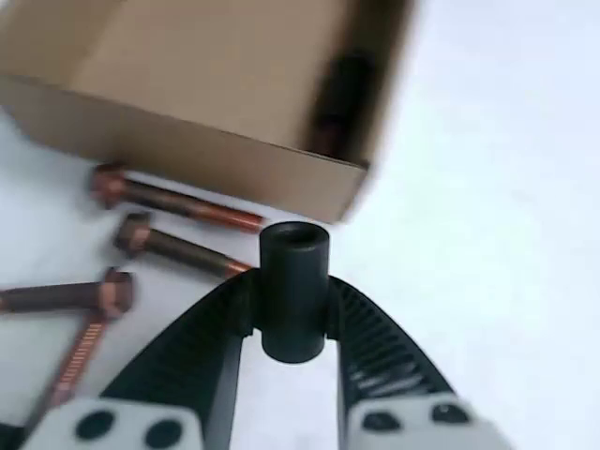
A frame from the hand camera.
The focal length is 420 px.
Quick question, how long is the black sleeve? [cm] Looks like 4.1 cm.
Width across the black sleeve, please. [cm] 2.0 cm wide.
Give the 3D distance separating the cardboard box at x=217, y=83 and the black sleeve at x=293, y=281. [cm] Somewhere around 13.1 cm.
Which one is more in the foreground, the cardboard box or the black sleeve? It looks like the black sleeve is nearer.
